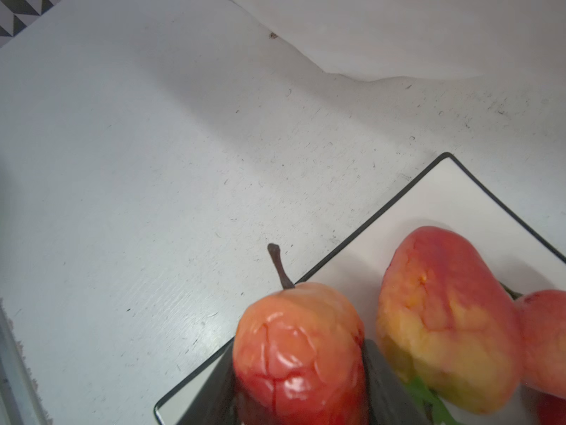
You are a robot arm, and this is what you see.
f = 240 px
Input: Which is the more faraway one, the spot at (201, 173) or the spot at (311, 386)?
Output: the spot at (201, 173)
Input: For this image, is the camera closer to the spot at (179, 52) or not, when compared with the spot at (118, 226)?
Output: no
